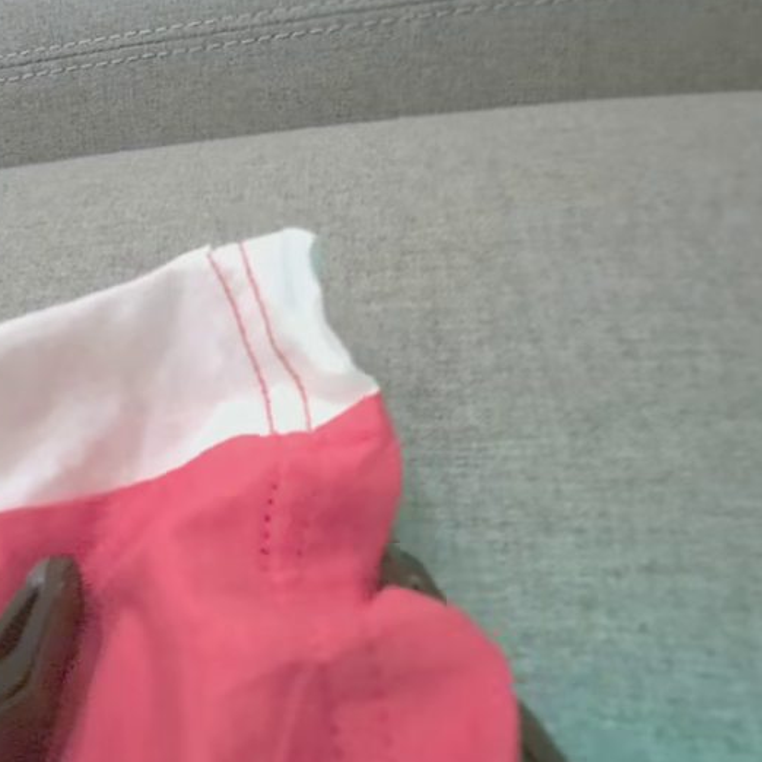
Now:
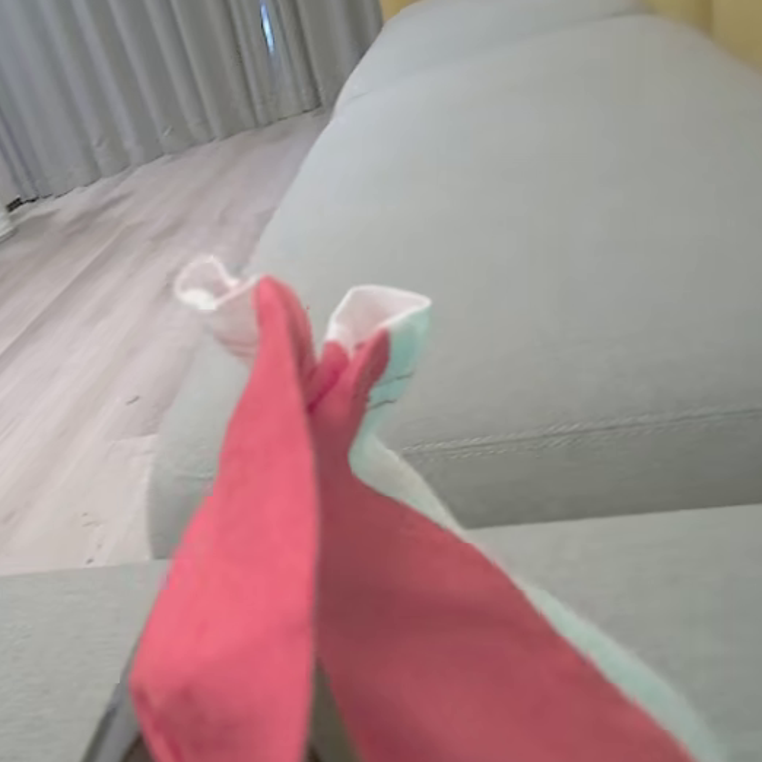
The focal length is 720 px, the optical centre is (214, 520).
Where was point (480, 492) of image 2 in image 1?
[299, 101]
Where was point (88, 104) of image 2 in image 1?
out of view
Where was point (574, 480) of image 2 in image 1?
[428, 83]
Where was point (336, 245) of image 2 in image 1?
out of view
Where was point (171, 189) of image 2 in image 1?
out of view
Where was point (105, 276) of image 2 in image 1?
out of view
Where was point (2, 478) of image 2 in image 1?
out of view
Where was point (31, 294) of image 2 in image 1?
out of view
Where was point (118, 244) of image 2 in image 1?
out of view
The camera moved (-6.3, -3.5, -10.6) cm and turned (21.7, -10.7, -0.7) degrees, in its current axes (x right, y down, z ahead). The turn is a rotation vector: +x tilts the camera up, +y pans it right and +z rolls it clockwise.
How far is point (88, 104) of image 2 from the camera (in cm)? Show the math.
In image 1: out of view, so can't triangulate
Depth ≈ 334.8 cm
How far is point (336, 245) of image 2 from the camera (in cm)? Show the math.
In image 1: out of view, so can't triangulate
Depth ≈ 64.1 cm
